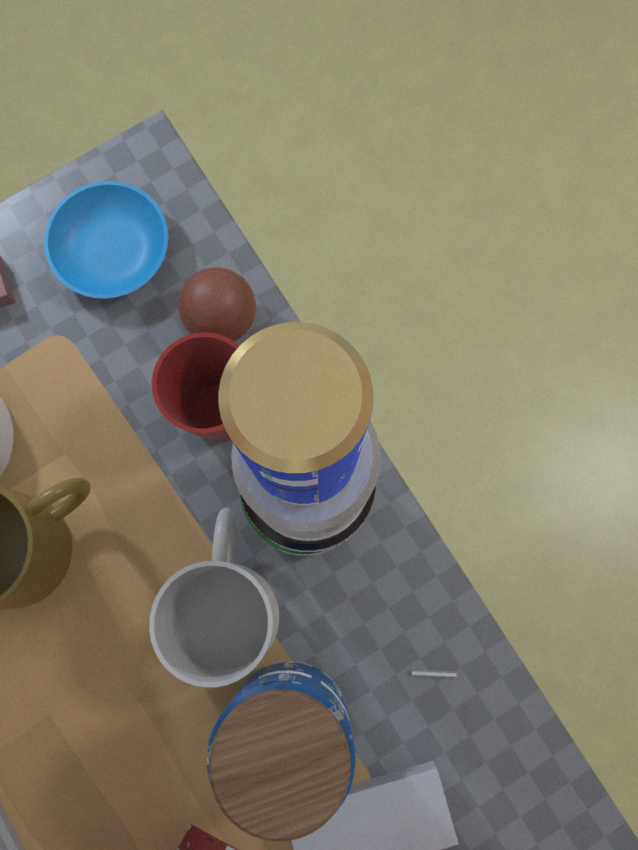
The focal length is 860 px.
The depth of the mug at pixel (214,616) is 61.3 cm.
From where the picture was taken, the block at pixel (389,815) is about 56.9 cm away.
The depth of the ball at pixel (217,303) is 60.0 cm.
The image puts the cup at pixel (193,383) at a depth of 61.9 cm.
Comparing the surface at (98,186) and the surface at (626,481), the more distant object is the surface at (626,481).
Of the surface at (341,815) and the surface at (63,158), the lower depth value goes to the surface at (341,815).
As far as I can tell, the surface at (134,281) is 65.0 cm from the camera.
The nearer to the camera, of the surface at (399,72) and the surface at (223,529), is the surface at (223,529).
